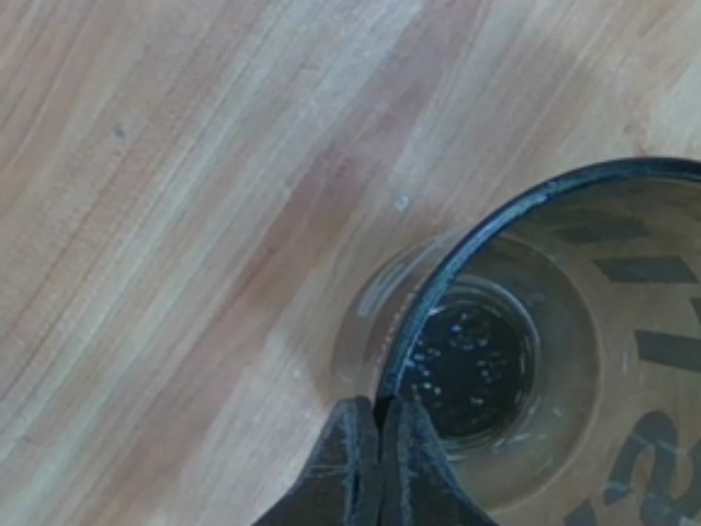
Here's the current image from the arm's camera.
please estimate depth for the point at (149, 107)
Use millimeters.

230

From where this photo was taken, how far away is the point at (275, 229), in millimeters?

238

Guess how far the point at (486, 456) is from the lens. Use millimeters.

240

